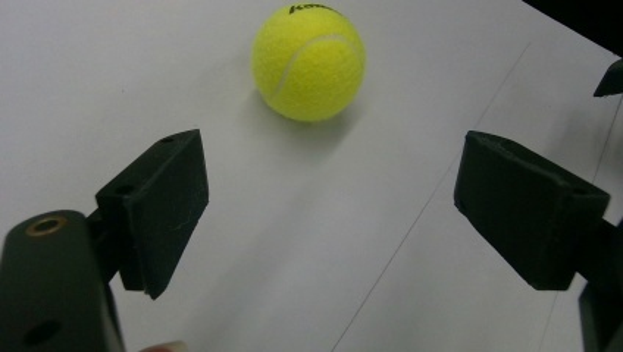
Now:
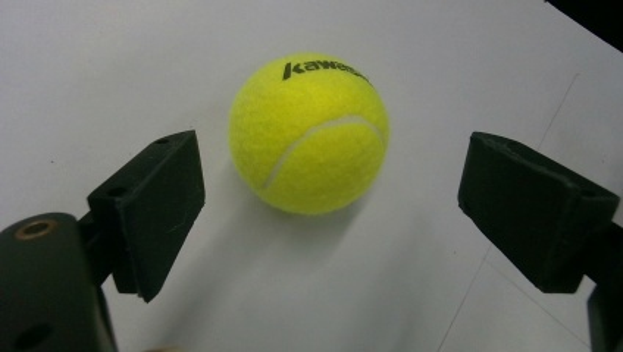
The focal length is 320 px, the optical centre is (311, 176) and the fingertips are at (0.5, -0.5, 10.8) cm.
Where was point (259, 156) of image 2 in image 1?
[274, 64]
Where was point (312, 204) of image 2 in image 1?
[311, 101]
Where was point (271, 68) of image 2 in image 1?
[281, 10]
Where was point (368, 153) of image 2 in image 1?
[348, 62]
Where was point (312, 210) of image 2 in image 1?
[311, 109]
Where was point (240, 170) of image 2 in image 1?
[260, 82]
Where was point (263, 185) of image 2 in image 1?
[277, 88]
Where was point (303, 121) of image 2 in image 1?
[303, 36]
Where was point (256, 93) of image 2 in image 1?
[271, 24]
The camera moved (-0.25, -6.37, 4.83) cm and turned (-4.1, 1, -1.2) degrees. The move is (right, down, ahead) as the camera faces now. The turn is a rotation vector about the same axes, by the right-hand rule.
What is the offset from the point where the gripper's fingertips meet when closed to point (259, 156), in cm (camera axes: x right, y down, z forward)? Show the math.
Match in image 1: (274, 64)
Lens distortion: small
Without the rotation = (274, 64) rotated by (4.1, -1, 1.2) degrees = (270, 36)
Shift in y = 36 − 156 = -120 px
Pixels from centre = 36 − 176 = -140 px
Depth = (focal length × move down − pixels from centre × move ahead) ÷ shift = (320 × (-6.37) − (-140) × 4.83) ÷ (-120) = (-2038.4 − (-676.2)) ÷ (-120) = -1362.2 ÷ (-120) = 11.4 cm
Right of the camera = (x − centre x) × depth ÷ focal length = (259 − 311) × 11.4 ÷ 320 = -1.9 cm
Down from the camera = (y − centre y) × depth ÷ focal length = (156 − 176) × 11.4 ÷ 320 = -0.7 cm
From the fingertips = (right, down, depth) − fingertips = (-1.9, -0.7, 11.4) − (0.5, -0.5, 10.8) = (-2.4, -0.2, 0.6) cm
Would closing now pinch that exact spot? maybe
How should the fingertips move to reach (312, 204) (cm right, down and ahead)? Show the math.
Match in image 1: (311, 101)
Lens distortion: small
Without the rotation = (311, 101) rotated by (4.1, -1, 1.2) degrees = (307, 76)
Shift in y = 76 − 204 = -128 px
Pixels from centre = 76 − 176 = -100 px
Depth = (focal length × move down − pixels from centre × move ahead) ÷ shift = (320 × (-6.37) − (-100) × 4.83) ÷ (-128) = (-2038.4 − (-483)) ÷ (-128) = -1555.4 ÷ (-128) = 12.2 cm
Right of the camera = (x − centre x) × depth ÷ focal length = (312 − 311) × 12.2 ÷ 320 = 0.0 cm
Down from the camera = (y − centre y) × depth ÷ focal length = (204 − 176) × 12.2 ÷ 320 = 1.1 cm
From the fingertips = (right, down, depth) − fingertips = (0.0, 1.1, 12.2) − (0.5, -0.5, 10.8) = (-0.5, 1.6, 1.4) cm
Would closing now pinch that exact spot? no
